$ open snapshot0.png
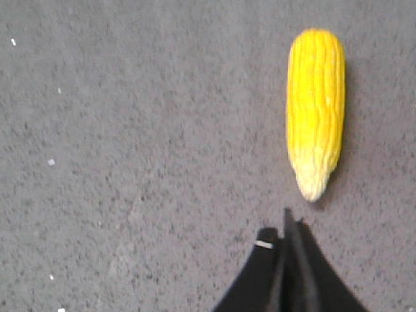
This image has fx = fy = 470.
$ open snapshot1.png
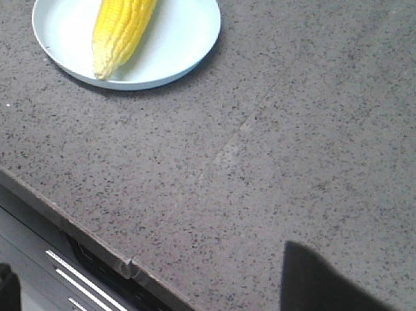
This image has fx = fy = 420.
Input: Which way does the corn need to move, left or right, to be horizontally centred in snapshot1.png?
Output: right
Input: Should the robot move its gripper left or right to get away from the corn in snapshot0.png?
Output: left
